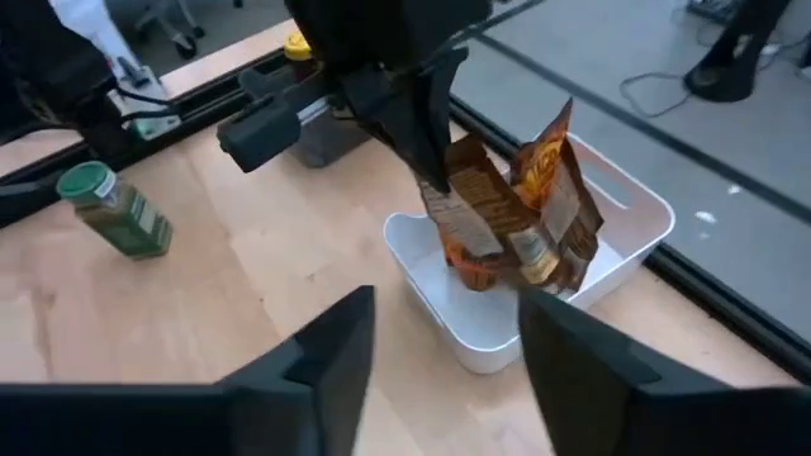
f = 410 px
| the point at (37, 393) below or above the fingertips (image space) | Below |
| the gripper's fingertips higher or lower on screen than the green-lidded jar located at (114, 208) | Lower |
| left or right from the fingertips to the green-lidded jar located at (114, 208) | Left |
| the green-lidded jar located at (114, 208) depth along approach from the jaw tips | 11 inches |
